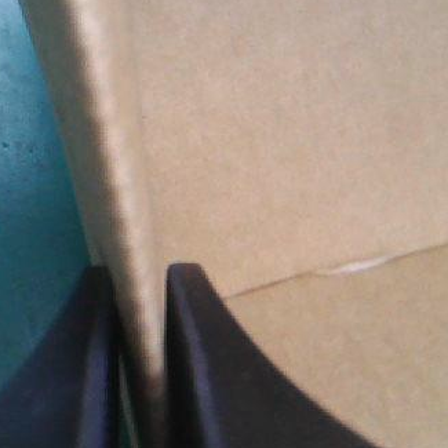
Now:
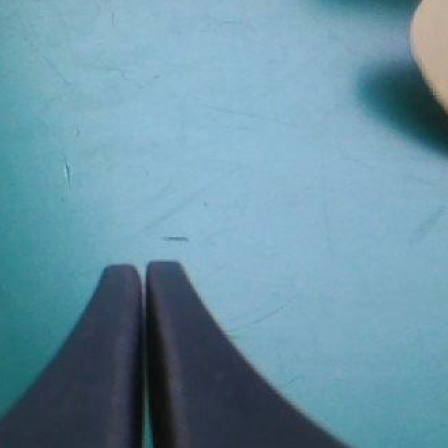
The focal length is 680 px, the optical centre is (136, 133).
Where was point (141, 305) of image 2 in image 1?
on the gripper
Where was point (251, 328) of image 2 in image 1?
out of view
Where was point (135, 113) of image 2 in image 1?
out of view
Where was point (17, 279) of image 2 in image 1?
out of view
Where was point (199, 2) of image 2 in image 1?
out of view
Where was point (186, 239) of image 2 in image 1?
out of view
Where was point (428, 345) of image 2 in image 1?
out of view
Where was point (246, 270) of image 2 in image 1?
out of view
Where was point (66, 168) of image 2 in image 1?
out of view
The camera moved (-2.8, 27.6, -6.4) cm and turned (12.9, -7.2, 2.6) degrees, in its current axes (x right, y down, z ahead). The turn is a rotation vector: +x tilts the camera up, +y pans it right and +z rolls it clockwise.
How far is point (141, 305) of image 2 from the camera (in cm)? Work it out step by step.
In image 1: it moves with the camera, so can't triangulate
Depth by eye: about 10.1 cm
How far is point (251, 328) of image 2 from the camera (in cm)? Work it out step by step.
In image 1: out of view, so can't triangulate
Depth by eye: about 25.9 cm
